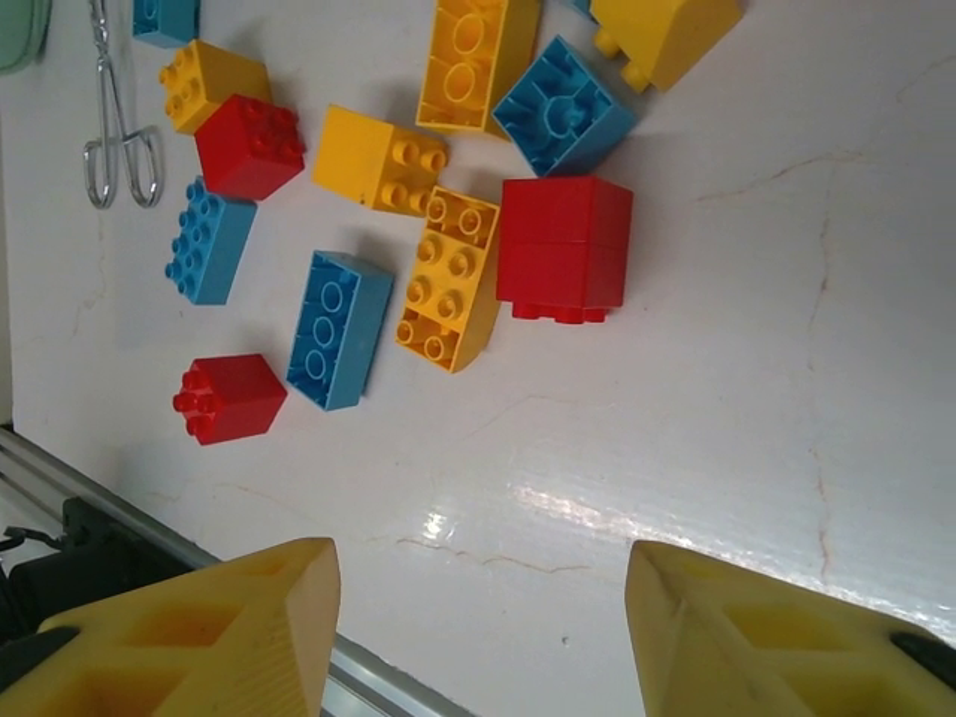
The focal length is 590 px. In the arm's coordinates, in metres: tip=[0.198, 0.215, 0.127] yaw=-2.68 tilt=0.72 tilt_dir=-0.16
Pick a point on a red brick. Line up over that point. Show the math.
Red brick: pixel (563, 247)
Going straight down, the gripper lands at: (691, 442)
Gap right in the picture: about -0.030 m
Gap up in the picture: about 0.061 m
Picture right, in the arm's axes = (cos(yaw), sin(yaw)) = (cos(-2.68), sin(-2.68)) = (-0.895, -0.445)
Picture up, in the arm's axes = (-sin(yaw), cos(yaw)) = (0.445, -0.895)
Move = gap right * picture right + gap up * picture up = -0.030 * (-0.895, -0.445) + 0.061 * (0.445, -0.895) = (0.054, -0.041) m
Target = tip + move = (0.198, 0.215) + (0.054, -0.041) = (0.252, 0.174) m
Distance to move = sqrt(0.054^2 + (-0.041)^2) = 0.068 m
Lined up before the move (within 0.02 m)? 0.068 >= 0.02, so no
